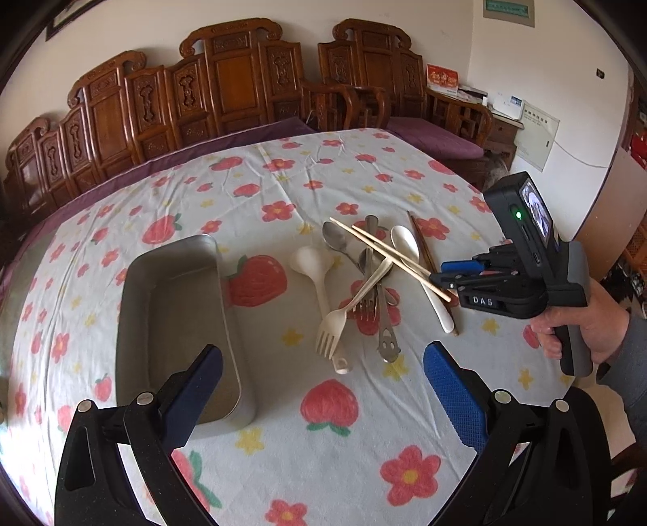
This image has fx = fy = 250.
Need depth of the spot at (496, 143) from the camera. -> 111.9 centimetres.
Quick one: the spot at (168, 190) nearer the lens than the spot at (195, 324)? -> No.
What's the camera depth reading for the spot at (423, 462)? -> 15.7 centimetres.
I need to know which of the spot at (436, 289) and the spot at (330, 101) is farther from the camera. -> The spot at (330, 101).
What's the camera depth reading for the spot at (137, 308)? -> 22.9 centimetres.
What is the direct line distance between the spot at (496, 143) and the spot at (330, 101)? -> 111.9 centimetres.
